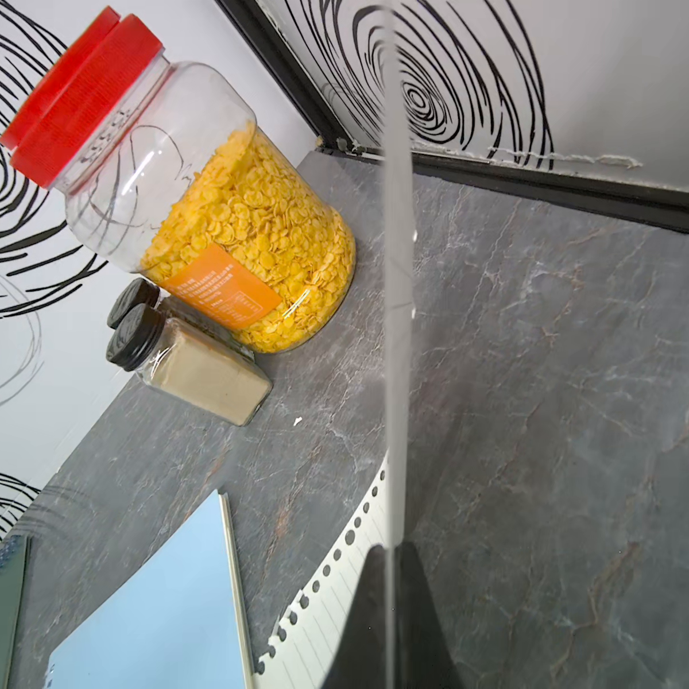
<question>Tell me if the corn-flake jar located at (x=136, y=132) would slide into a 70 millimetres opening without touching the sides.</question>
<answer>Nope.</answer>
